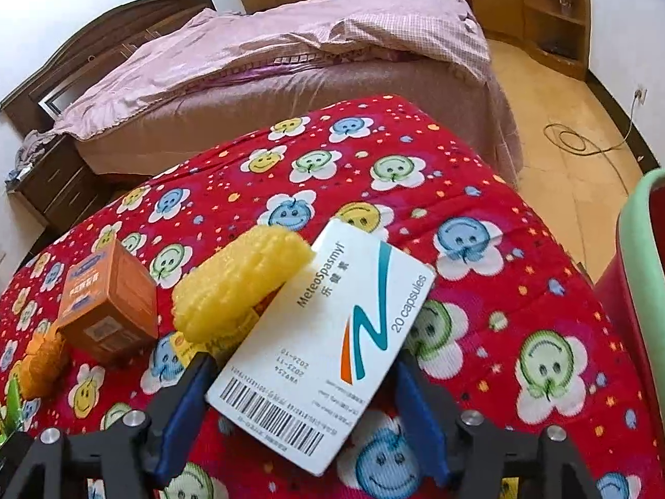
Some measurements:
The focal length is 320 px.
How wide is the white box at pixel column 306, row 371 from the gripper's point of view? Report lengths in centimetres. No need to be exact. The white box at pixel column 306, row 371: about 5 centimetres.
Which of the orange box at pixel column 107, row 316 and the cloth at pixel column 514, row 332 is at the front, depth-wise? I'd say the cloth.
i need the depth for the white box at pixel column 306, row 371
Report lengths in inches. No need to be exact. Close to 4 inches.
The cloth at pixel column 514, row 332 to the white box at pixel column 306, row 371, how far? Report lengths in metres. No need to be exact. Just about 0.09 metres.
